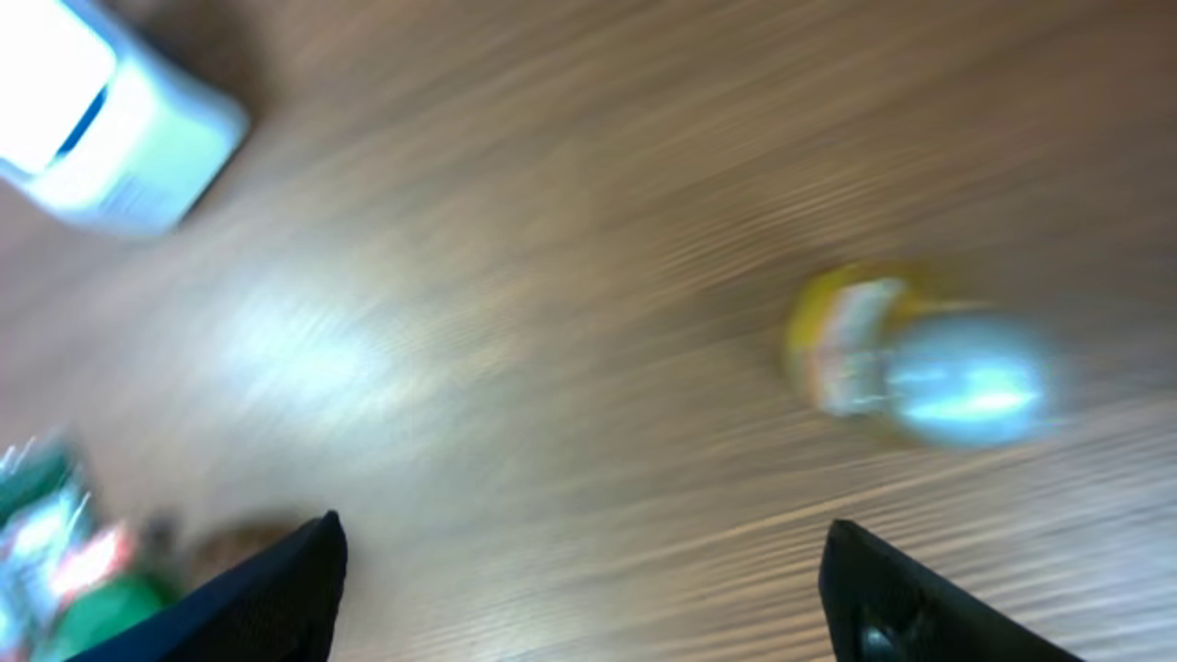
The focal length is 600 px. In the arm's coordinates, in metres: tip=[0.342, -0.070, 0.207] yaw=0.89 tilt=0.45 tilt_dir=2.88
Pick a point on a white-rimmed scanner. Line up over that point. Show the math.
White-rimmed scanner: pixel (120, 131)
Going straight down, the gripper lands at: (664, 388)
Gap right in the image ~ -0.280 m
Gap up in the image ~ 0.133 m
Image right, in the arm's axes = (cos(yaw), sin(yaw)) = (cos(0.89), sin(0.89)) = (0.629, 0.777)
Image up, in the arm's axes = (-sin(yaw), cos(yaw)) = (-0.777, 0.629)
Move = gap right * image right + gap up * image up = -0.280 * (0.629, 0.777) + 0.133 * (-0.777, 0.629) = (-0.279, -0.134) m
Goal = tip + move = (0.342, -0.070) + (-0.279, -0.134) = (0.063, -0.204) m
Distance to move = sqrt((-0.279)**2 + (-0.134)**2) = 0.310 m
Lined up already (within 0.02 m)? 0.310 >= 0.02, so no
